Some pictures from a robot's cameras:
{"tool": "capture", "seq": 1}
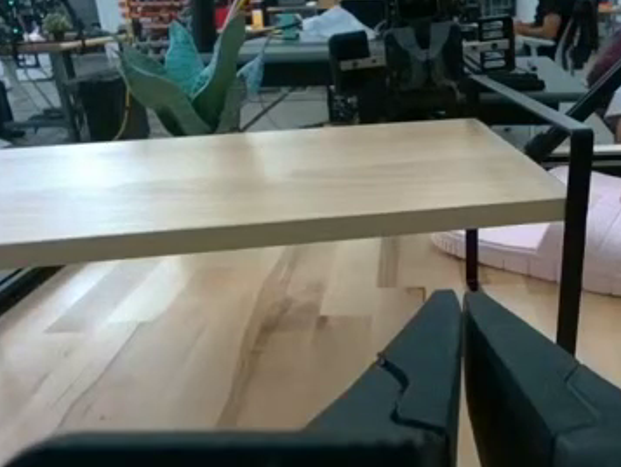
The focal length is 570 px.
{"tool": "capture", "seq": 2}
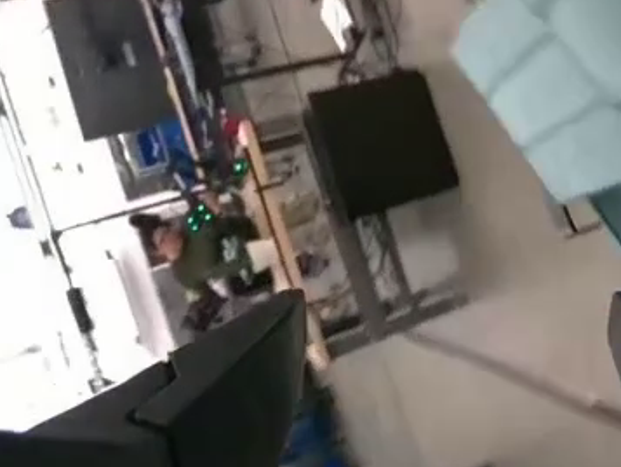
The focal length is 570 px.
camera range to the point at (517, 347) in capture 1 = 8 cm
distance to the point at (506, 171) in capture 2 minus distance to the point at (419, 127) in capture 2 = -42 cm
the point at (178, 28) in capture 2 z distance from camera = 283 cm
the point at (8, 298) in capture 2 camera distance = 417 cm
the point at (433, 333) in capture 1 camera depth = 8 cm
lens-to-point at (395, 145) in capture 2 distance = 260 cm
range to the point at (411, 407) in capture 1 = 6 cm
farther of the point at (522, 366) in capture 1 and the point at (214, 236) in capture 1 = the point at (214, 236) in capture 1
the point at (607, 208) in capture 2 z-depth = 19 cm
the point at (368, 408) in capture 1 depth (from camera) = 6 cm
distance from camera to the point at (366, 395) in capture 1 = 7 cm
